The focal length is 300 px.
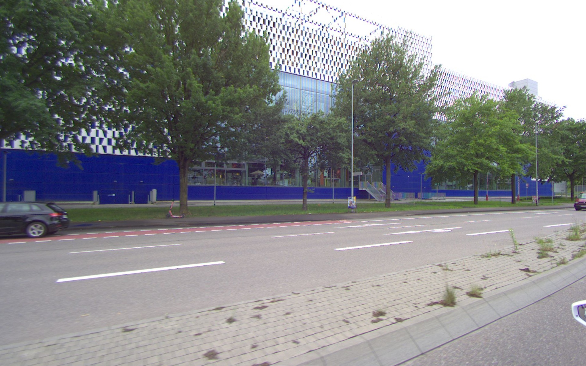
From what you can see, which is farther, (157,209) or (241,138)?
(157,209)

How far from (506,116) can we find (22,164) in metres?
52.5

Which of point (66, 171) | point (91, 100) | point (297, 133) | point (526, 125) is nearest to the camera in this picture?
point (91, 100)

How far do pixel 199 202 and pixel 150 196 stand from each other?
17.3 feet

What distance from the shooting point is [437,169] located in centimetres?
4114

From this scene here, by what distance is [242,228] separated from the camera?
13.4 metres

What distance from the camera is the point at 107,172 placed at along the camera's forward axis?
31.0 m

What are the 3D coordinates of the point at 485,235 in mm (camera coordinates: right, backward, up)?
(6438, -10180, -1635)

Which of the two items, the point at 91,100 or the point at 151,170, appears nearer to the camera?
the point at 91,100

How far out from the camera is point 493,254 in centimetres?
605

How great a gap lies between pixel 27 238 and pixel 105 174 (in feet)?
74.4

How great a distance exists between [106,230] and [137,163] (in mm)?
21373

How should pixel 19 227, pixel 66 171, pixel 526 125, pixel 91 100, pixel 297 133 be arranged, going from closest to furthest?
pixel 19 227 → pixel 91 100 → pixel 297 133 → pixel 66 171 → pixel 526 125

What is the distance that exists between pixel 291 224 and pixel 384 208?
13378 millimetres

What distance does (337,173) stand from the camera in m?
57.7

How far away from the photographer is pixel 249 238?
33.8ft

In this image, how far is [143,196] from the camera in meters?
32.6

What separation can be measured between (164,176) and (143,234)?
23800mm

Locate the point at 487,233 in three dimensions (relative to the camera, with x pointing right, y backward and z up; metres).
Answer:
(6.92, -10.81, -1.67)

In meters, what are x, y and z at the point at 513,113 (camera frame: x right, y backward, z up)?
(28.78, -39.57, 9.13)

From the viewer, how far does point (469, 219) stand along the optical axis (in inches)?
679

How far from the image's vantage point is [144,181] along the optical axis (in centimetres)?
3270
